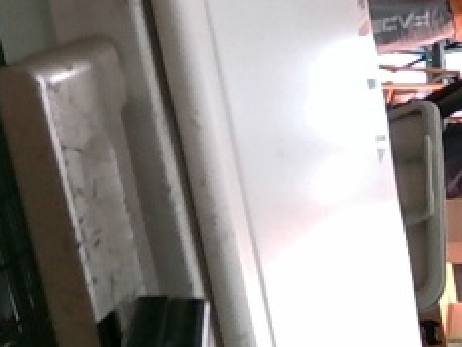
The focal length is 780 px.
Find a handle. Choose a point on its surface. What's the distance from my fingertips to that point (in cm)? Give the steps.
Where the fingertips would meet: pixel (180, 329), depth ≈ 15.5 cm
Handle: pixel (69, 184), depth ≈ 14.6 cm
Forward = object depth - fingertip depth = 14.6 - 15.5 = -0.9 cm
Right of the fingertips ≈ -2.0 cm
Down from the fingertips ≈ -3.0 cm
Straight-line distance = sqrt(forward^2 + right^2 + down^2) = sqrt((-0.9)^2 + (-2.0)^2 + (-3.0)^2) = 3.7 cm
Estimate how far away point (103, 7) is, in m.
0.164
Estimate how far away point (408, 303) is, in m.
0.350
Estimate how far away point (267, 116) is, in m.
0.200
